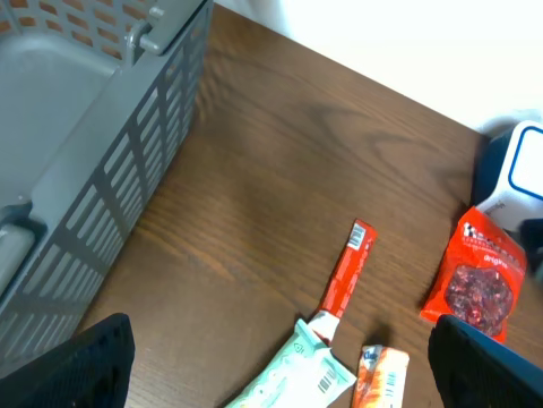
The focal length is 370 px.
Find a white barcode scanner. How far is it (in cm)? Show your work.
Location: (520, 177)
Edge pixels: (505, 228), (536, 124)
Size in the image = sqrt((536 - 505)^2 + (228 - 124)^2) = 109 px
Physical size ≈ 14.0 cm
Distance from the camera = focal length * physical size / size in the image = 370 * 14.0 / 109 = 47.5 cm
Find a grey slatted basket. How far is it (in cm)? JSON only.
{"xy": [53, 122], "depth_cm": 40.8}
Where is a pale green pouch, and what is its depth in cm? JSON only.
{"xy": [304, 379], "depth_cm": 36.8}
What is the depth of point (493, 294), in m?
0.437
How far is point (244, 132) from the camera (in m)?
0.477
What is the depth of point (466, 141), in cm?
54.7
